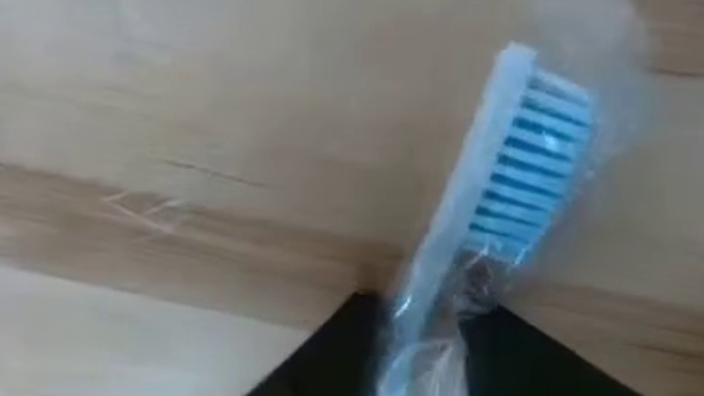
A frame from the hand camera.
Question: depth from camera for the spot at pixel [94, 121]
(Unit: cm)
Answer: 9.1 centimetres

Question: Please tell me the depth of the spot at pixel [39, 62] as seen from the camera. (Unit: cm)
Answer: 8.8 centimetres

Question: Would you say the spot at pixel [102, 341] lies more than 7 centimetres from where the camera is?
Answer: yes

